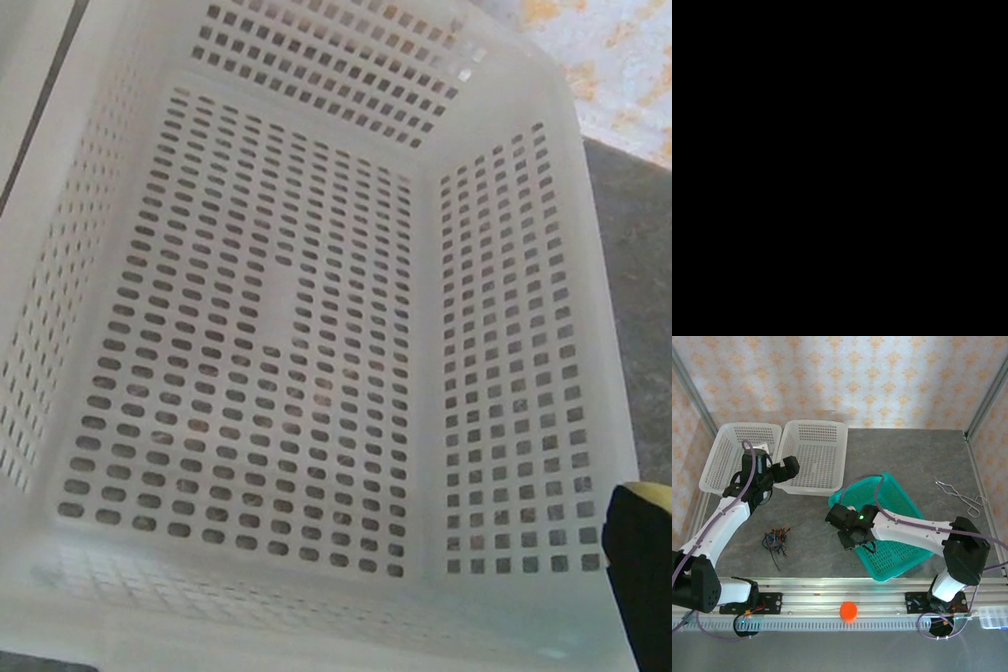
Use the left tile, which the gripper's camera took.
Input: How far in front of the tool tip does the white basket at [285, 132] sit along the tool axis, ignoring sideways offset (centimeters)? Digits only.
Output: 34.2
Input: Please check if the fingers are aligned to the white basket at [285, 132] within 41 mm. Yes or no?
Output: Yes.
